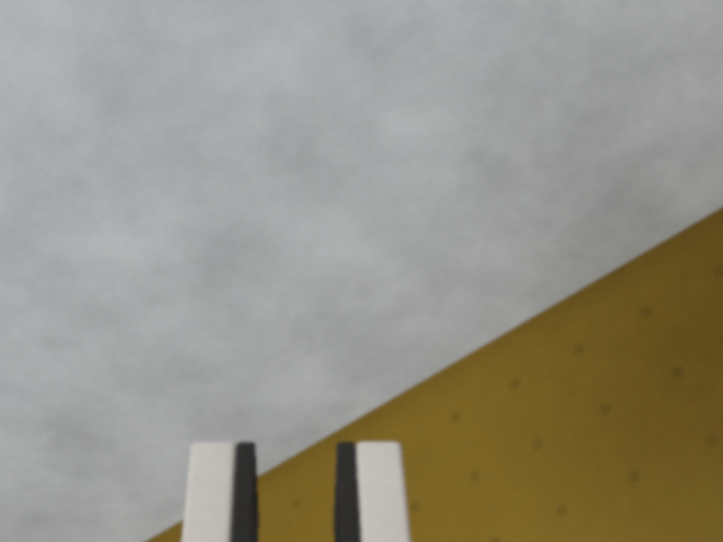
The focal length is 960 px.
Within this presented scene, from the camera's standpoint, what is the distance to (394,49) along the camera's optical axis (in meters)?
0.397

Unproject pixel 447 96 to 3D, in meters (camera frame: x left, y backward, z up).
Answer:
(-0.036, -0.420, 0.074)

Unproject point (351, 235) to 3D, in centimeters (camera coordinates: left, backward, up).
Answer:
(0.5, -47.0, 1.7)

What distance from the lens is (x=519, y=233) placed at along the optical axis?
495 mm

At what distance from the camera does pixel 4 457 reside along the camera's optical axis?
21.57 inches

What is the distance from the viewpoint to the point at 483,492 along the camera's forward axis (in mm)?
747

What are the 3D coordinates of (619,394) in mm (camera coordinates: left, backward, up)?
(-189, -720, -92)

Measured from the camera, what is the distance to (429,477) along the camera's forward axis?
2.570 ft

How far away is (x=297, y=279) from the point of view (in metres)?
0.485

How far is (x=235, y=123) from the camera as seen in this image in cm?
40.7

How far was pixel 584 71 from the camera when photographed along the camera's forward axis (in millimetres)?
426

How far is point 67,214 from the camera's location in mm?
423
